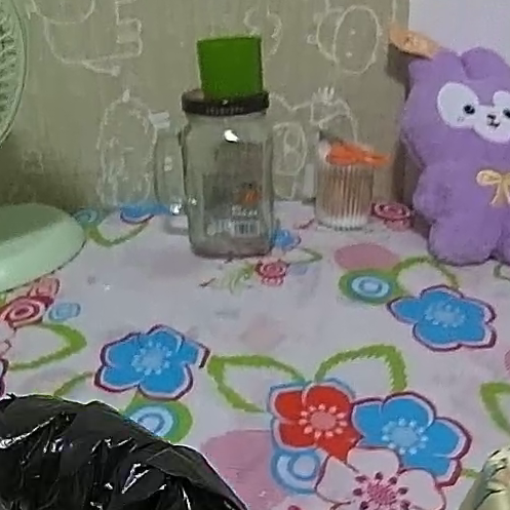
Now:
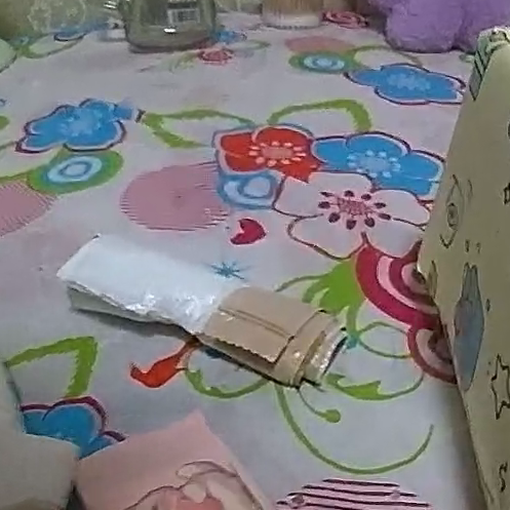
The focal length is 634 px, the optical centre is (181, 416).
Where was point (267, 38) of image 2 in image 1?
[319, 246]
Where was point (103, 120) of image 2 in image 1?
[171, 360]
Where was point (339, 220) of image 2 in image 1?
[368, 509]
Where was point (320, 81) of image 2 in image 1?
[365, 317]
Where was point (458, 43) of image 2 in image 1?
[494, 254]
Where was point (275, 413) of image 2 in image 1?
out of view
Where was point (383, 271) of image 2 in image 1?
out of view
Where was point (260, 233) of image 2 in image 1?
out of view
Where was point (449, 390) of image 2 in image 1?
out of view
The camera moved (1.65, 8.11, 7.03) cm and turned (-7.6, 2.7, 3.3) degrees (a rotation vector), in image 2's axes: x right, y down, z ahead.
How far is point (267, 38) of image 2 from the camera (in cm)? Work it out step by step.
In image 1: (319, 246)
Lens distortion: too large to triangulate
Depth by eye ≈ 44.8 cm
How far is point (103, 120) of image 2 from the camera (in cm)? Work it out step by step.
In image 1: (171, 360)
Lens distortion: too large to triangulate
Depth by eye ≈ 34.1 cm
